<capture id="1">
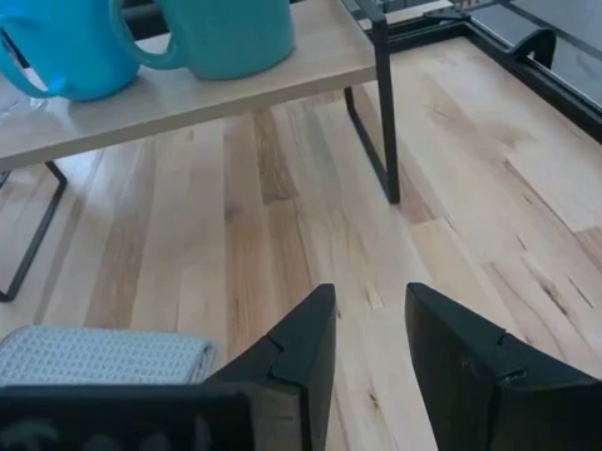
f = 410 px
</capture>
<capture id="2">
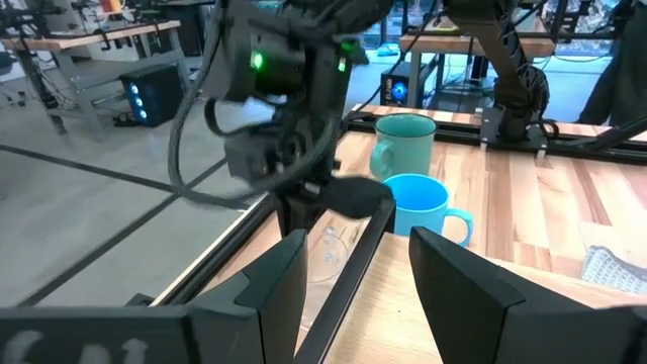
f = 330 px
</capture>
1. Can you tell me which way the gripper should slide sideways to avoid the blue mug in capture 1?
right
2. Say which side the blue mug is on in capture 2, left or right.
right
